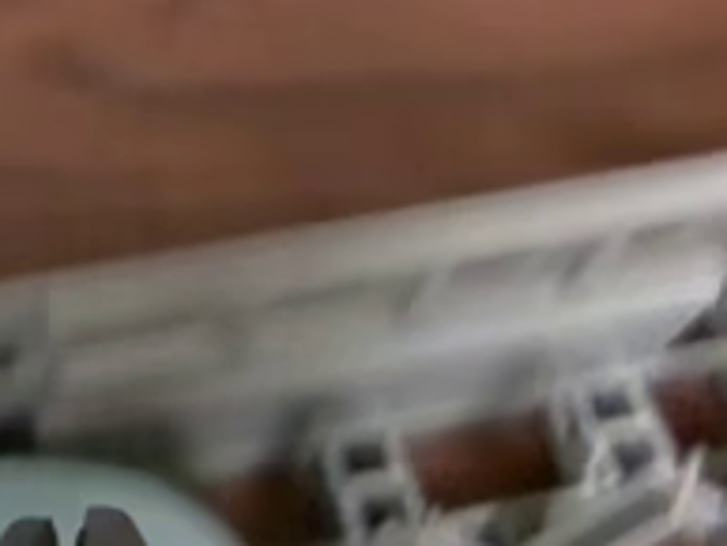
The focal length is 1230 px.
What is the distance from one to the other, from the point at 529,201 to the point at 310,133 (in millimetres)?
132

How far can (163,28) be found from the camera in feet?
1.24

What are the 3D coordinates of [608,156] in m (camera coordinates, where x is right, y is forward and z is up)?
(0.071, 0.399, 0.036)

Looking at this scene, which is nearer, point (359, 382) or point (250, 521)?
point (359, 382)

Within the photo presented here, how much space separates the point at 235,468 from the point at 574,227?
10.4 cm

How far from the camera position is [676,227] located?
0.28 m

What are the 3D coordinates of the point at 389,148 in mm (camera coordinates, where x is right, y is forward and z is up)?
(7, 379, 37)

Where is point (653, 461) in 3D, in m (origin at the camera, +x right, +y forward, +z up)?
(0.067, 0.331, -0.045)

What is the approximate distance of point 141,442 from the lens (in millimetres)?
275

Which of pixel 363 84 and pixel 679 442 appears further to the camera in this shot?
pixel 363 84

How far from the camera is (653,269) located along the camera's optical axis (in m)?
0.29

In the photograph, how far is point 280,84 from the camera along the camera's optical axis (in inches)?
14.96

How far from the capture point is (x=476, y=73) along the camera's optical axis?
402 mm

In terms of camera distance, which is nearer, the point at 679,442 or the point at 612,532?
the point at 612,532

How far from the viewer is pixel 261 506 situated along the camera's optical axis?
31.1cm

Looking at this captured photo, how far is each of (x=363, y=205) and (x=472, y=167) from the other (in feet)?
0.12

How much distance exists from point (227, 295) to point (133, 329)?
0.02 m

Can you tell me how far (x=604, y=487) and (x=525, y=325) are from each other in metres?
0.06

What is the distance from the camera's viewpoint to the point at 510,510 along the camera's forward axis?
315mm

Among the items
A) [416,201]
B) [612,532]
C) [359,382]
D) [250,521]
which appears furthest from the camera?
[416,201]

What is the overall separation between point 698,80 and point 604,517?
204 mm

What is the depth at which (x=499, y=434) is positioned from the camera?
33.5 centimetres

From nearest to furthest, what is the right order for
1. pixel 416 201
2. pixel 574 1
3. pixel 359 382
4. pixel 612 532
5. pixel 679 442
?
pixel 612 532 < pixel 359 382 < pixel 679 442 < pixel 416 201 < pixel 574 1
